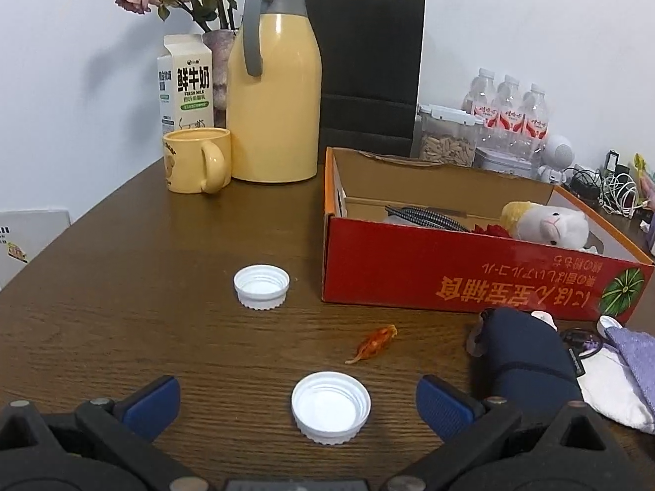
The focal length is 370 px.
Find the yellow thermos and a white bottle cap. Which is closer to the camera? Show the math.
Yellow thermos: at (274, 89), depth ≈ 44.6 cm
White bottle cap: at (330, 412), depth ≈ 18.4 cm
Depths: 18.4 < 44.6
Closer to the camera: white bottle cap
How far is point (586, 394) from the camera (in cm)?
18.9
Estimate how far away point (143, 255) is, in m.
0.338
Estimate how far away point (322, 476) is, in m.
0.166
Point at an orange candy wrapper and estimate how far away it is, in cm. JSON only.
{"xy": [376, 343], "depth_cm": 23.4}
